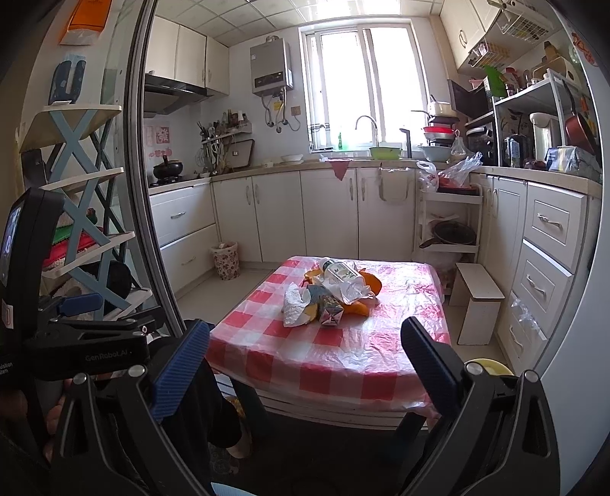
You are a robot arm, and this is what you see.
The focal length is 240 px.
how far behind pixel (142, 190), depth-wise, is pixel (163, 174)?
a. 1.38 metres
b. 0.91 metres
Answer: b
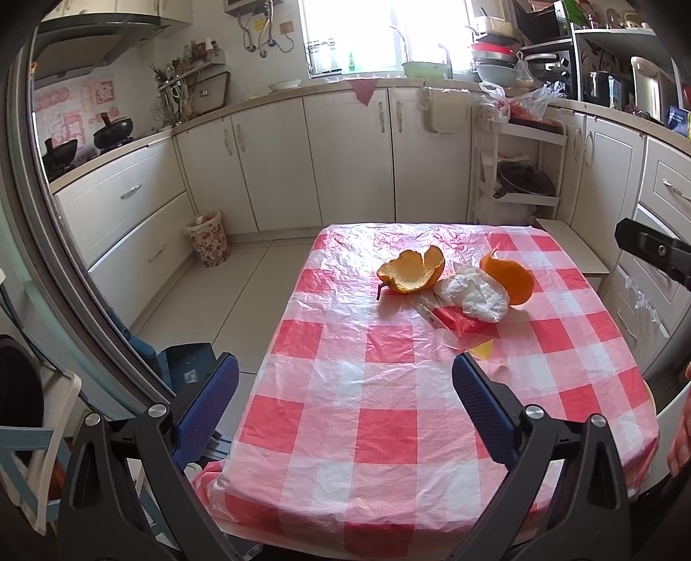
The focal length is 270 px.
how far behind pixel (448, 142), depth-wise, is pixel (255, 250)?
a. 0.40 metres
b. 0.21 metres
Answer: a
